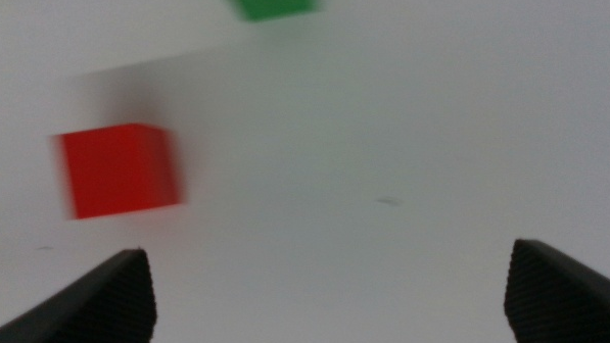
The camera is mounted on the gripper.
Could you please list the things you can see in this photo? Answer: A red cube, part of a green block-like object, and two dark gripper fingertips are in view over a pale surface.
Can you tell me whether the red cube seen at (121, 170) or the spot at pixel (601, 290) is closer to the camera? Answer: The spot at pixel (601, 290).
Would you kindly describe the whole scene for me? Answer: The camera looks down at a plain, pale surface with a few faint marks on it. A red cube sits towards the left, and part of a green object shows at the top edge. The dark, blurry tips of a gripper poke in at the lower left and lower right.
